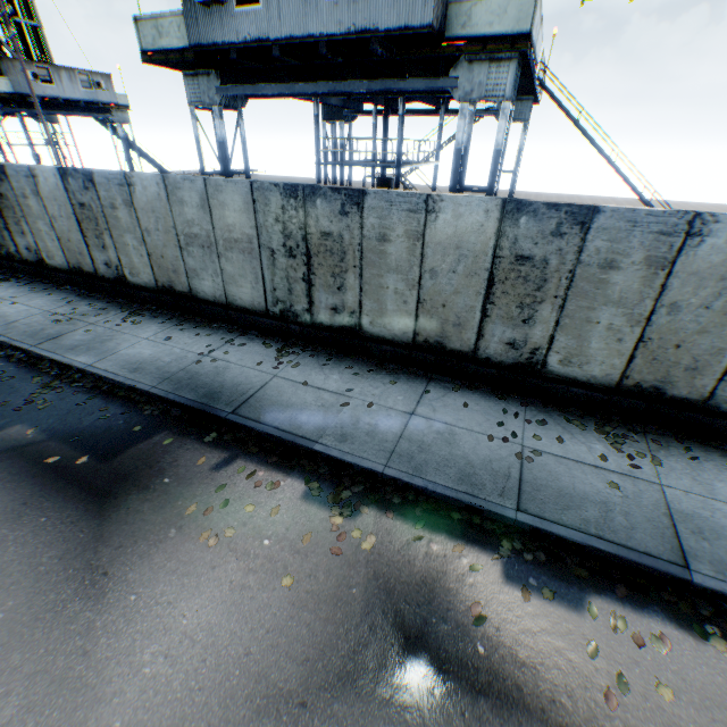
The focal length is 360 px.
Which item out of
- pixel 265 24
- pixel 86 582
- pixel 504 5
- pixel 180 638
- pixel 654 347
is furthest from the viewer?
pixel 265 24

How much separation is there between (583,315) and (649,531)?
3.25m

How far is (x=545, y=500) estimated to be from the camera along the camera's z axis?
499 centimetres

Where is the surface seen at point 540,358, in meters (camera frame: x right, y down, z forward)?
(3.23, -0.09, 6.65)

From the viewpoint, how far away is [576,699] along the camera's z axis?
3.35 metres

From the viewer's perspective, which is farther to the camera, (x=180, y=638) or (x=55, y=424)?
(x=55, y=424)

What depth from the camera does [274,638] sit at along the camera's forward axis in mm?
3707

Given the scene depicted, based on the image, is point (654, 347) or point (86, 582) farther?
point (654, 347)

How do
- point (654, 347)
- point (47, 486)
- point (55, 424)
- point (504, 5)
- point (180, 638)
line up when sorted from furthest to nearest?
point (504, 5) → point (55, 424) → point (654, 347) → point (47, 486) → point (180, 638)

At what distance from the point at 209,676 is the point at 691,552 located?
553cm

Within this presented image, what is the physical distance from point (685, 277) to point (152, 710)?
26.5ft

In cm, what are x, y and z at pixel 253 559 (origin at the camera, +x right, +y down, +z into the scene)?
(-133, 238, 441)

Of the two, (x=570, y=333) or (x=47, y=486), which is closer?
(x=47, y=486)

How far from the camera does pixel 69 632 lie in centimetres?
372

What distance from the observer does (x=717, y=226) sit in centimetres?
486

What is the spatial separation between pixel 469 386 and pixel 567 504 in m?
2.80

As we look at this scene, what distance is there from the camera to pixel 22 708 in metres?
3.22

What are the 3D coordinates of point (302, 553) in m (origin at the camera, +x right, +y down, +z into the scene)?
(-0.75, 2.35, 4.48)

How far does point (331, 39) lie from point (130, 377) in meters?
9.03

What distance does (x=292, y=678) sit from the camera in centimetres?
344

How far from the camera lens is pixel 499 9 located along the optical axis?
26.9 ft

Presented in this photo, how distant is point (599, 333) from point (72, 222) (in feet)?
43.3

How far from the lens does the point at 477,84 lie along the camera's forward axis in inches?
357
